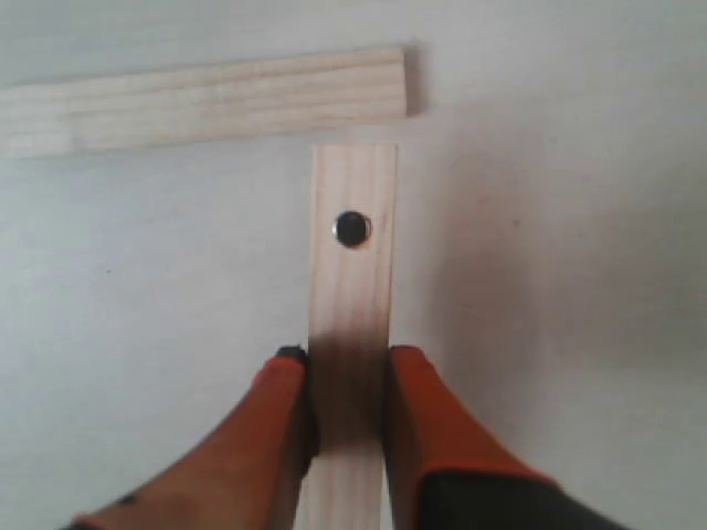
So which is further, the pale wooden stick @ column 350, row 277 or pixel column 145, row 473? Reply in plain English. Pixel column 145, row 473 is the more distant one.
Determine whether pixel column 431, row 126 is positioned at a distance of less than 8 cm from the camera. nope
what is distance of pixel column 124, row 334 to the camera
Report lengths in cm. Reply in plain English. Maybe 14.7 cm.
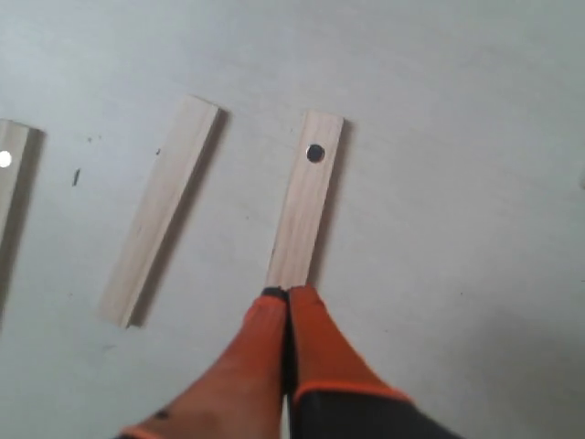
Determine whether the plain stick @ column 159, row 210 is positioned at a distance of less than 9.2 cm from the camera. nope
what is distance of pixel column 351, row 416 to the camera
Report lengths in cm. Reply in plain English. Maybe 6.5 cm.
